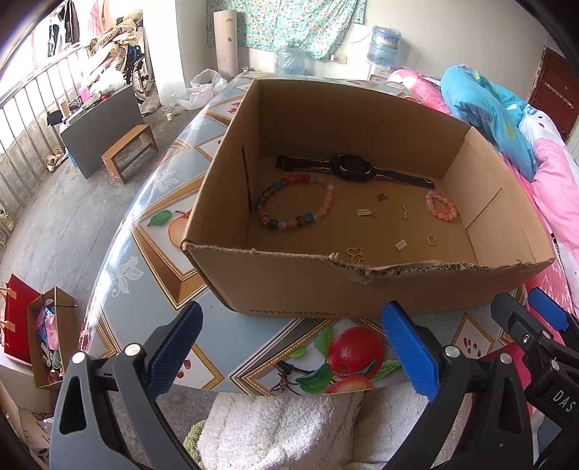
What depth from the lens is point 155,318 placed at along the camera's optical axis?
0.164 metres

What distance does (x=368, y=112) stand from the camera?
8.61 inches

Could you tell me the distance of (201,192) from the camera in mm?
94

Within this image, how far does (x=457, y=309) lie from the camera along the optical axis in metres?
0.176

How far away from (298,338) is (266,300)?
5.9 centimetres

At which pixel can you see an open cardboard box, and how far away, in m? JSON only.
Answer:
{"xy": [282, 286], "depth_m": 0.109}

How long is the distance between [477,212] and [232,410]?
37.0 cm

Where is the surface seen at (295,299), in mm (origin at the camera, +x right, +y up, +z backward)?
(3, -33, -129)

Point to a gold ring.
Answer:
[431,240]

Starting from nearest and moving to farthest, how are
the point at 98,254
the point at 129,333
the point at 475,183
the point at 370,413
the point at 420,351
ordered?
the point at 420,351 → the point at 129,333 → the point at 370,413 → the point at 475,183 → the point at 98,254

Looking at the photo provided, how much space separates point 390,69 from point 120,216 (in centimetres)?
214.8

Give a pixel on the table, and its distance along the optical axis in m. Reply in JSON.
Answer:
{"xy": [152, 231], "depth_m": 0.209}

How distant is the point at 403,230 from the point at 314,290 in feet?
0.561

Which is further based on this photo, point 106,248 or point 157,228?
point 106,248

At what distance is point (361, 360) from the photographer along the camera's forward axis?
159mm

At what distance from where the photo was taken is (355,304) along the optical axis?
0.135m

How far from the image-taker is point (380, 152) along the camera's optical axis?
265 millimetres

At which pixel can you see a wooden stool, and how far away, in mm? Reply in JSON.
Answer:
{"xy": [129, 151], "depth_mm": 960}

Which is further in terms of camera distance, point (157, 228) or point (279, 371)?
point (157, 228)

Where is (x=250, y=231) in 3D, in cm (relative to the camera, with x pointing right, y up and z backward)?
(-3.9, 1.3, -21.6)

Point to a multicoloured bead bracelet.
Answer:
(295, 205)

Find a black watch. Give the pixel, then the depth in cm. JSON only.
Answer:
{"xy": [353, 169], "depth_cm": 25.7}

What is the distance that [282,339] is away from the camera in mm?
167
